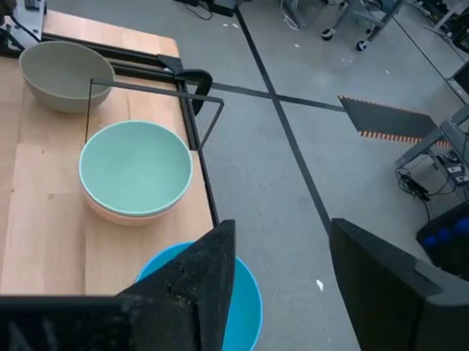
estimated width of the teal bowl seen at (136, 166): 14.7 centimeters
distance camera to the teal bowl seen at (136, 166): 48.1 centimeters
